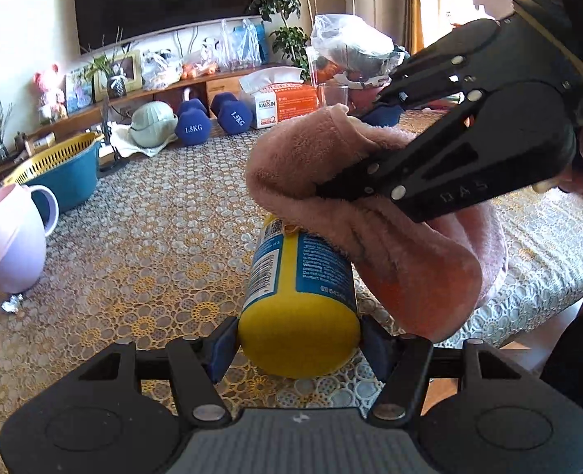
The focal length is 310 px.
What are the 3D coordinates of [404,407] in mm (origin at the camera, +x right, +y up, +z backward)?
(25, -39, -59)

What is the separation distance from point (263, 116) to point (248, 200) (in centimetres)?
26.4

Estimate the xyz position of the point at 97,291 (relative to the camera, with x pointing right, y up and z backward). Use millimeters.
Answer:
(-172, -46, -230)

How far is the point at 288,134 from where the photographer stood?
0.523ft

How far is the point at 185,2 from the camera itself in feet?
4.42

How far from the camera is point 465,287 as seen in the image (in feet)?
0.44

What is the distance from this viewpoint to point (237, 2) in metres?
1.43

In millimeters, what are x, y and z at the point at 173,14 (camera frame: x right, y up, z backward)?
(-711, 1330, -1375)

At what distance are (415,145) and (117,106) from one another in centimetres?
198.1

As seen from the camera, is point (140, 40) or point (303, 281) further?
point (140, 40)

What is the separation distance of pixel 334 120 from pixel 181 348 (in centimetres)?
12.0

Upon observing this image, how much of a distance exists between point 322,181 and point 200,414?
130 mm

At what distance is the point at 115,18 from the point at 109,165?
159.2 centimetres

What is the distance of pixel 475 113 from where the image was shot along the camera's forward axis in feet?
0.36

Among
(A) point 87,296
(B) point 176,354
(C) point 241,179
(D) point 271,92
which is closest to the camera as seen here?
(B) point 176,354

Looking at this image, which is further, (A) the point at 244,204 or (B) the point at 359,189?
(A) the point at 244,204

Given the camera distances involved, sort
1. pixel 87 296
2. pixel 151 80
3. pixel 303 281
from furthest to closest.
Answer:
pixel 151 80
pixel 87 296
pixel 303 281

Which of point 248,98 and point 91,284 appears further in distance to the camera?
point 248,98

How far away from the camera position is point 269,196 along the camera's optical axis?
175 mm

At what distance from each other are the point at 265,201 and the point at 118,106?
1914 millimetres

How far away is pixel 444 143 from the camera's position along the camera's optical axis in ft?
0.39

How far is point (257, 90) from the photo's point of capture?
51.7 cm

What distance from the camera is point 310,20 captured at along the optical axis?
153.7cm
